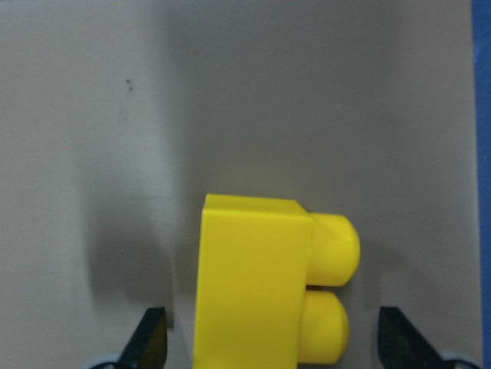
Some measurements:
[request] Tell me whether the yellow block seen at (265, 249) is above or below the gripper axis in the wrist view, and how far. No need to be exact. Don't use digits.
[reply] up: four centimetres
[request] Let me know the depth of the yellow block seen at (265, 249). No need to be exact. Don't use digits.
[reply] twelve centimetres
